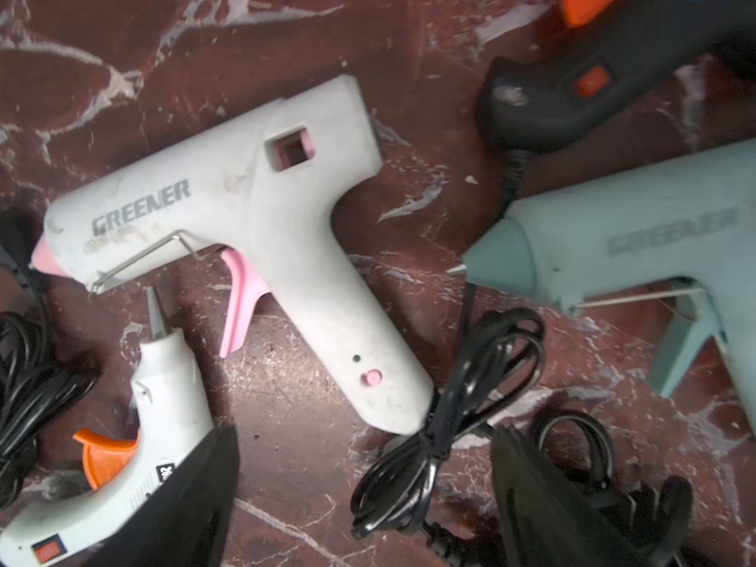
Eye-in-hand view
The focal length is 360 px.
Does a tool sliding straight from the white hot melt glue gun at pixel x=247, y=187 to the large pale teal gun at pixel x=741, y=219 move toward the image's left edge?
no

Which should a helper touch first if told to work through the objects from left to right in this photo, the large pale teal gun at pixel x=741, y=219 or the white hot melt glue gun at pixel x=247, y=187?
the white hot melt glue gun

